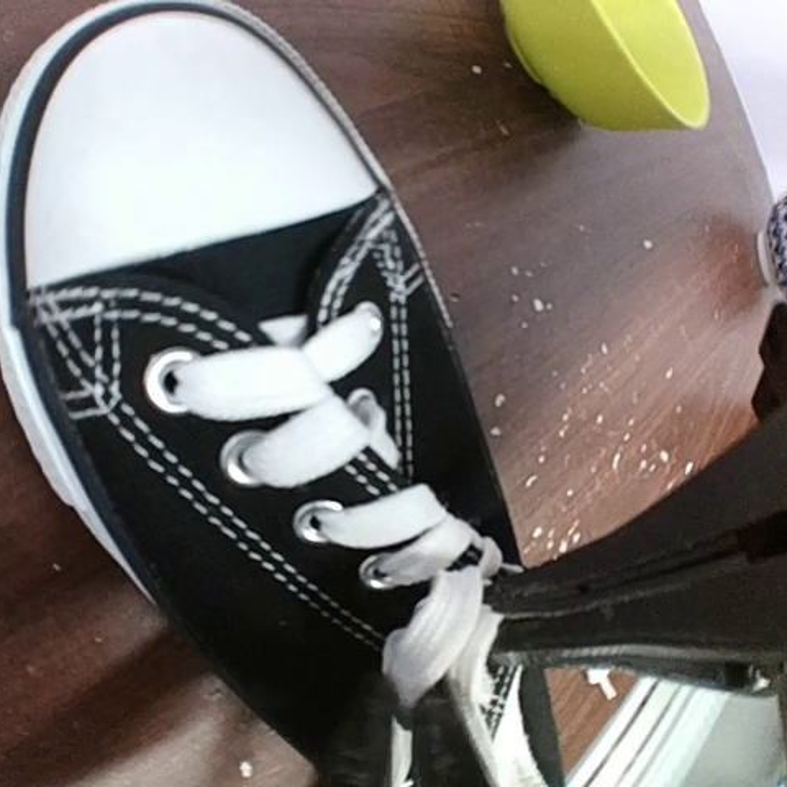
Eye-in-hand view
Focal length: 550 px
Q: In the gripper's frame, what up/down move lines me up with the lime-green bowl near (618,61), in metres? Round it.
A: Move 0.13 metres up.
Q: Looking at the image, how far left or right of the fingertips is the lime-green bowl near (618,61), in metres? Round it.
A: That's 0.07 metres to the right.
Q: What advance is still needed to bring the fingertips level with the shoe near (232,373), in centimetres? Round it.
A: Close to 1 centimetre.
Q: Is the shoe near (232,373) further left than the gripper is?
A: Yes.
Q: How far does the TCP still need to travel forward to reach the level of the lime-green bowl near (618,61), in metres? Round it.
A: I'd say 0.12 metres.
